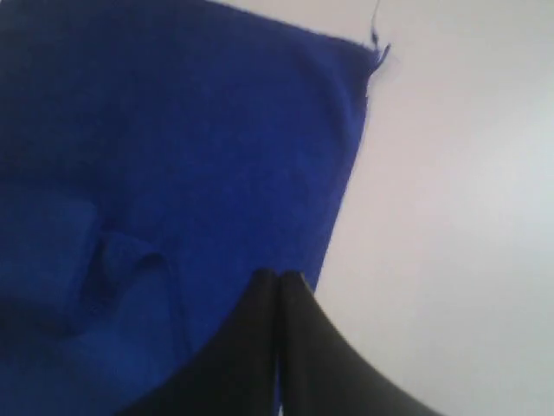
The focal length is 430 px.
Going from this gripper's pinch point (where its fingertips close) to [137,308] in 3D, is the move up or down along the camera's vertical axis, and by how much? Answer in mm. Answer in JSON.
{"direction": "down", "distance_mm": 33}

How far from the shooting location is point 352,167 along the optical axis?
0.289 metres

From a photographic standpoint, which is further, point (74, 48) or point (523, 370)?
point (74, 48)

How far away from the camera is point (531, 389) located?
0.782 feet

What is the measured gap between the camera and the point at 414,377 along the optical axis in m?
0.238

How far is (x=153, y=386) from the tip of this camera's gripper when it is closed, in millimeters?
142

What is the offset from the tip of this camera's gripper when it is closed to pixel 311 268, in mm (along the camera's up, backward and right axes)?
(-15, -133, 21)

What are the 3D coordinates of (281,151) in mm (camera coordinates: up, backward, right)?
(25, -282, 4)

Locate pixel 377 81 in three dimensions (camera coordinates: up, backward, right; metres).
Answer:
(0.081, -0.321, 0.076)

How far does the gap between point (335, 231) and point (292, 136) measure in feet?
0.229

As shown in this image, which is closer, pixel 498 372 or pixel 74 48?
pixel 498 372

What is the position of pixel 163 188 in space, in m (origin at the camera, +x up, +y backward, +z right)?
(0.001, -0.269, -0.071)

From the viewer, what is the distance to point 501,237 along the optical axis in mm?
274

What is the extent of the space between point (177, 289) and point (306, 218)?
0.086m

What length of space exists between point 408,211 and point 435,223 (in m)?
0.019

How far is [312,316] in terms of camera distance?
3.53 inches

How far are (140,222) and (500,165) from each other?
0.242 meters

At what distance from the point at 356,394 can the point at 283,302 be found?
34mm

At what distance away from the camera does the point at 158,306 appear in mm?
235

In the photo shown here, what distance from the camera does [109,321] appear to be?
232 mm

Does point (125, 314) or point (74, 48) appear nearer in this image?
point (125, 314)

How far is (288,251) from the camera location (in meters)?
0.251

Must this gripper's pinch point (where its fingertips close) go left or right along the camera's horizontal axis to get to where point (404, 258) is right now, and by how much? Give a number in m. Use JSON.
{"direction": "right", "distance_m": 0.080}

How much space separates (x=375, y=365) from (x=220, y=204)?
12.9 cm

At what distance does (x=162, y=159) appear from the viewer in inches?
10.96
